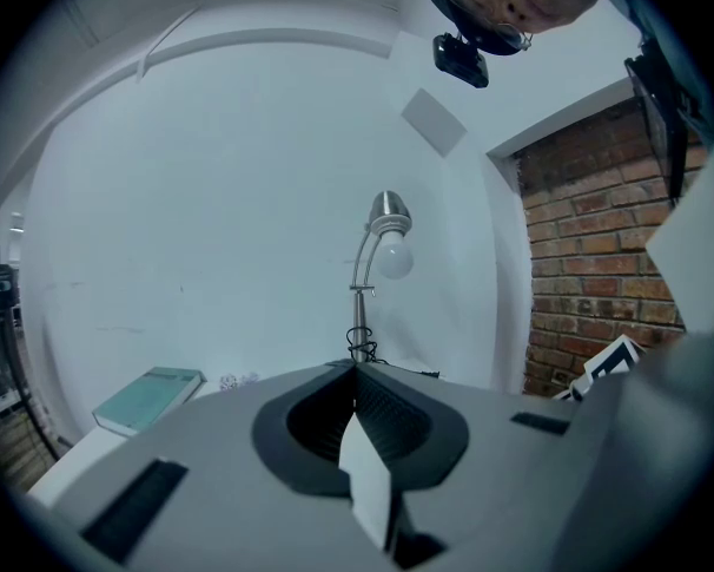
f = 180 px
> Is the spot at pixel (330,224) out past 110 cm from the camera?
no
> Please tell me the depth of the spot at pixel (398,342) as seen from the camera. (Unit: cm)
about 51.8 cm
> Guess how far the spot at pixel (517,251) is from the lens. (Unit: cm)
about 45.6 cm
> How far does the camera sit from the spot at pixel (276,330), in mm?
about 420 mm
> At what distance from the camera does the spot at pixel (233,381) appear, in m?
about 0.292 m
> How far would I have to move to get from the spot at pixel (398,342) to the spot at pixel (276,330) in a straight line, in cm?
about 34.7 cm
